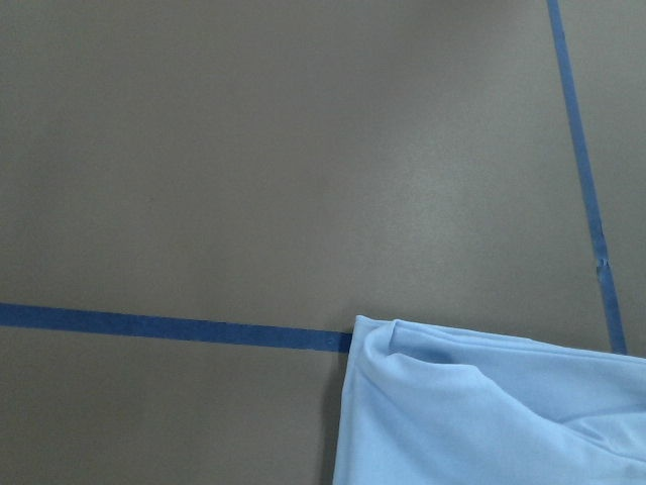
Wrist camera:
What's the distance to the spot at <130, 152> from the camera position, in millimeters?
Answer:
~253 millimeters
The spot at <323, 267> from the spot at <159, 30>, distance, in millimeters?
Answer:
~177 millimeters
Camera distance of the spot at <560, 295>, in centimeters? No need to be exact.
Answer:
~27 centimeters
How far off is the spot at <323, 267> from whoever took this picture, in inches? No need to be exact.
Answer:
~10 inches
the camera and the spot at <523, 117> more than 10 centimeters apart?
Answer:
Yes
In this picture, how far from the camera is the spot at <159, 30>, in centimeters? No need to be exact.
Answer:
~28 centimeters
